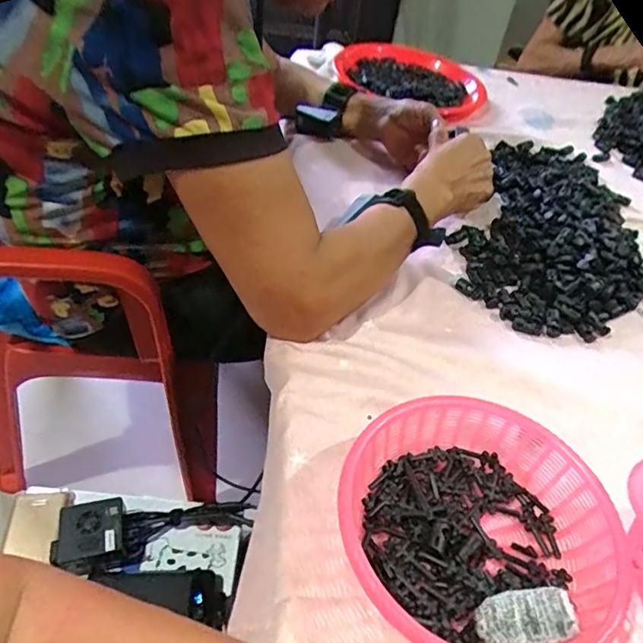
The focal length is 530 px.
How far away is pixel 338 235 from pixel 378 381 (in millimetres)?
130

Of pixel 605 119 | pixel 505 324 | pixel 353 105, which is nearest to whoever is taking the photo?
pixel 505 324

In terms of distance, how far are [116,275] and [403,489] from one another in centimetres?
33.3

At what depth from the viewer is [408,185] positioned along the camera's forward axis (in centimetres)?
56.2

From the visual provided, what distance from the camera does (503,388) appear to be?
0.451 m

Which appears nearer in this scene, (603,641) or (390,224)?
(603,641)

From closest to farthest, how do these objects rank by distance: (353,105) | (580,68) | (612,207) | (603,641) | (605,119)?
(603,641) → (612,207) → (353,105) → (605,119) → (580,68)

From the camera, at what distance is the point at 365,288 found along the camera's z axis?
0.496 m

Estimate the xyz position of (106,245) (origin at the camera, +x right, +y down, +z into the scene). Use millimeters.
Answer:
(-214, -76, 530)

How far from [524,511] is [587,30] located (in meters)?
1.281

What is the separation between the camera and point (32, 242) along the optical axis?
0.526m

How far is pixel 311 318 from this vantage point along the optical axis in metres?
0.456

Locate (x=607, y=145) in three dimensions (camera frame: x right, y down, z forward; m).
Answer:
(0.452, -0.278, 0.842)

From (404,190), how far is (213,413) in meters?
0.416

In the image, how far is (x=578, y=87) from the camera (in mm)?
1019

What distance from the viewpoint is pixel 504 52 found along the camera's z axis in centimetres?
220.2

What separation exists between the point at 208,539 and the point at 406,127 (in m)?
0.611

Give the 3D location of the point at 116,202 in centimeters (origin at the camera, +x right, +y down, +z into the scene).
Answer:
(-19.3, -11.2, 50.3)

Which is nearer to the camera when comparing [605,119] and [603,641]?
[603,641]

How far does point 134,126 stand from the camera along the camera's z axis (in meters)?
0.418

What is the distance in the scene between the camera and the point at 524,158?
75.9cm

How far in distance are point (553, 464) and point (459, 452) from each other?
0.212ft
